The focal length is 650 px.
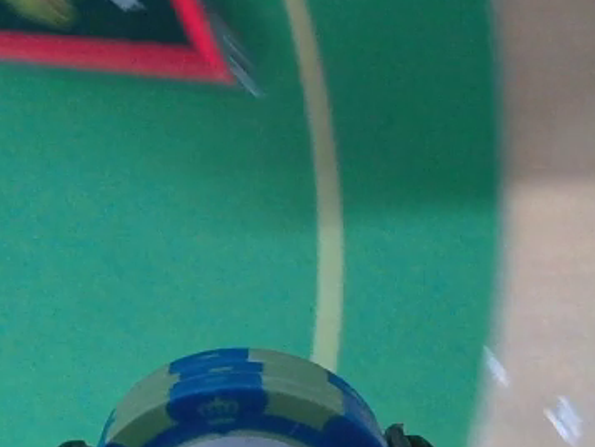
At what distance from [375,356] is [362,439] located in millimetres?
73

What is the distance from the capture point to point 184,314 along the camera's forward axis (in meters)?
0.150

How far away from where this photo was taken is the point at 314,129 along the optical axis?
137 millimetres

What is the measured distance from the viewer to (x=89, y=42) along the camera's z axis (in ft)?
0.413

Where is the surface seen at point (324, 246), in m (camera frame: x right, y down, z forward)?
(0.005, 0.005, 0.143)

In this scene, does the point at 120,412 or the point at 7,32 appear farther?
the point at 7,32

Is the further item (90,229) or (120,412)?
(90,229)

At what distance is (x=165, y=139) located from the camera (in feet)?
0.460

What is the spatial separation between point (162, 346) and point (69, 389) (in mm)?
29

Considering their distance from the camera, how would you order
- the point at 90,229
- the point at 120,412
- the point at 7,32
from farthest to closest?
1. the point at 90,229
2. the point at 7,32
3. the point at 120,412

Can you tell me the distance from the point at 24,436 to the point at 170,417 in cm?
11.0

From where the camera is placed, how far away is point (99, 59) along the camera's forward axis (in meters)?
0.127

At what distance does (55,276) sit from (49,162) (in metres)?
0.027

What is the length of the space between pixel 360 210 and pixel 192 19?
52mm

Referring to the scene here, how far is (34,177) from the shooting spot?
0.145 metres

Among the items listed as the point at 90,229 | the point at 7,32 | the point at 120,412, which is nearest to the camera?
the point at 120,412

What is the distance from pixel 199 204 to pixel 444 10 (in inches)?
2.49

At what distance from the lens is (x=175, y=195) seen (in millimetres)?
143

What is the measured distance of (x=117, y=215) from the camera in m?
0.145

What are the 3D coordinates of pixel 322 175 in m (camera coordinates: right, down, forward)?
(0.005, -0.010, 0.140)

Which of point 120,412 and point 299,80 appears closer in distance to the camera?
point 120,412

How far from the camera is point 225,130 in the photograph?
0.139 m

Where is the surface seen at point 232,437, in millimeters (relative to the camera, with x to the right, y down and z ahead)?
(-8, 25, 75)
